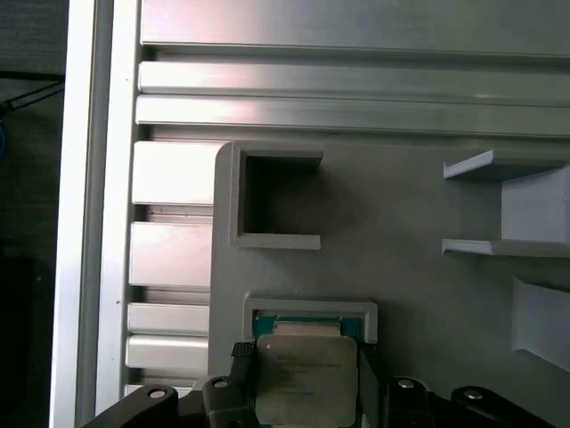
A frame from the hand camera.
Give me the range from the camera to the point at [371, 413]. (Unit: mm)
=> Estimated at 123 millimetres.
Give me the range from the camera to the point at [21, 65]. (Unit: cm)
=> About 106.1 centimetres.
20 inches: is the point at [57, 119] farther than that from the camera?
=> Yes
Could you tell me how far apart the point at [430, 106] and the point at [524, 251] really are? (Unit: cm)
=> approx 8.3 centimetres
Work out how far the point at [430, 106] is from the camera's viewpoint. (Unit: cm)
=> About 17.3 centimetres from the camera.
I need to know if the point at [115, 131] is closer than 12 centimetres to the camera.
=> No
